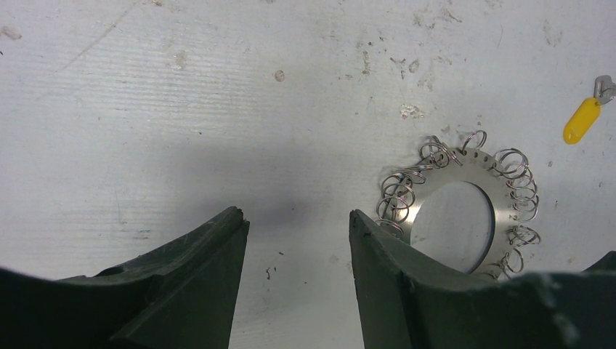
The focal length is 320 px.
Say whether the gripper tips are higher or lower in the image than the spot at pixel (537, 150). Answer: lower
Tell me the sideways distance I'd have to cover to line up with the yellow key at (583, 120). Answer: right by 25.9 centimeters
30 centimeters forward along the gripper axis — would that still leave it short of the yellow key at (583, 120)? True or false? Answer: false
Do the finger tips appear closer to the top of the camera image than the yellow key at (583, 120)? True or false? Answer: false
